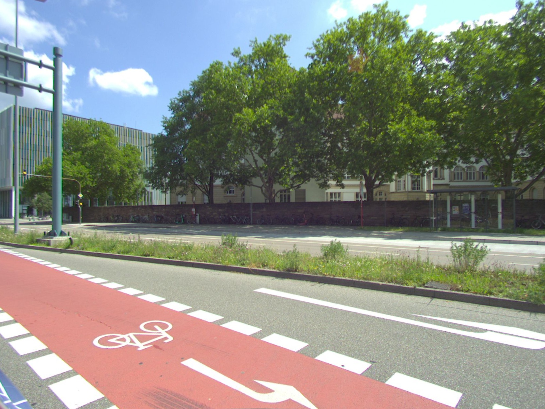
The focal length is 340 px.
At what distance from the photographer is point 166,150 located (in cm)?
3510

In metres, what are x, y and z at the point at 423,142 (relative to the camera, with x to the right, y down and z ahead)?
(9.85, -3.93, 22.50)

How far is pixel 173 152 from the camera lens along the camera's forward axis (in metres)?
35.8

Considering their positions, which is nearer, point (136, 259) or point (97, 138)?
point (136, 259)

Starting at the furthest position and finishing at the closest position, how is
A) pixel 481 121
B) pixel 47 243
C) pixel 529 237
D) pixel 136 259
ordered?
1. pixel 481 121
2. pixel 529 237
3. pixel 47 243
4. pixel 136 259

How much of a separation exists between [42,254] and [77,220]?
4676 cm

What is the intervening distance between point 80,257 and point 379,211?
82.8ft

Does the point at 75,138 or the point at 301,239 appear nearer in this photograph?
the point at 301,239

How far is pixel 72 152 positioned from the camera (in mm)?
53860

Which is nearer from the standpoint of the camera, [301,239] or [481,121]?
[301,239]

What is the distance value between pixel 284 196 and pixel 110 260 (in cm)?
3948

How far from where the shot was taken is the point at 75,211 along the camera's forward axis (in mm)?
52601

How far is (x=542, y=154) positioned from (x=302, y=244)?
19.9 metres

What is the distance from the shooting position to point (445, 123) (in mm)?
25031

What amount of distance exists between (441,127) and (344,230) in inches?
449

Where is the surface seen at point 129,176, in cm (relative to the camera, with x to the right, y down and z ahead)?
(-2288, -436, 5387)

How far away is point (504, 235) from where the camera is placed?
61.2 ft

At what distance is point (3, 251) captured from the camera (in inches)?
481

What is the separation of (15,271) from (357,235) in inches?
681

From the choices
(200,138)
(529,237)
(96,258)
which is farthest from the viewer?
(200,138)

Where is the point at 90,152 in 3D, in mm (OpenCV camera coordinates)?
(-27781, -7633, 51007)

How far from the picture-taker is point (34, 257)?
410 inches

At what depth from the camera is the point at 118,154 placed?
49.6 m
